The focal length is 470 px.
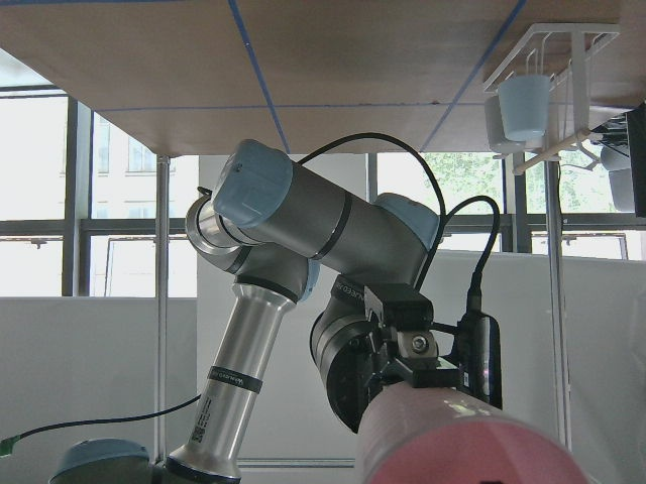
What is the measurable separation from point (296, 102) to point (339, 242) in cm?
63.8

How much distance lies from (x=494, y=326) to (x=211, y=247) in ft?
1.288

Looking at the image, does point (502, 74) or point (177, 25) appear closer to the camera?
point (177, 25)

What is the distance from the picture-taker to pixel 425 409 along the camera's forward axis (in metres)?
0.194

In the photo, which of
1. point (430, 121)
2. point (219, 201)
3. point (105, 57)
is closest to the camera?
point (219, 201)

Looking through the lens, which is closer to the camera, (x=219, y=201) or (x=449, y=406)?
(x=449, y=406)

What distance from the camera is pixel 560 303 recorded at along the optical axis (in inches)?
53.34

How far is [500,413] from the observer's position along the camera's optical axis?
0.186 metres

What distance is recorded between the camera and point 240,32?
713 millimetres

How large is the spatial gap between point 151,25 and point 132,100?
0.328 m

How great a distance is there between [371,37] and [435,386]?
632 mm

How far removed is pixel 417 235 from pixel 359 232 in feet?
0.243

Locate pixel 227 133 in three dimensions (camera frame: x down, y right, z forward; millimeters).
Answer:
(-286, -247, 1208)

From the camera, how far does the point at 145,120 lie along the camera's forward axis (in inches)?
43.54

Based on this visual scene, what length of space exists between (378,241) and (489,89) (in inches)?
24.83

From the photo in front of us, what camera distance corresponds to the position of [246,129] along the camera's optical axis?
1180 mm

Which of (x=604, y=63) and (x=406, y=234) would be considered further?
(x=604, y=63)

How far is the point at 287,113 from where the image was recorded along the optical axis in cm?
106.6

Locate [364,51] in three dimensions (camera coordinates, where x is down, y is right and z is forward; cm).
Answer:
(-32.0, 6.9, 77.8)

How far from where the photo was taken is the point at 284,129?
3.881 ft

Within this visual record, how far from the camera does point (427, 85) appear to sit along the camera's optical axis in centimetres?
91.6

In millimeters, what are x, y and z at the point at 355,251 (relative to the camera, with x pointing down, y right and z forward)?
(7, 31, 447)

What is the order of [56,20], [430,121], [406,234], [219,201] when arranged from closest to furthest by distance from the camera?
[219,201], [406,234], [56,20], [430,121]
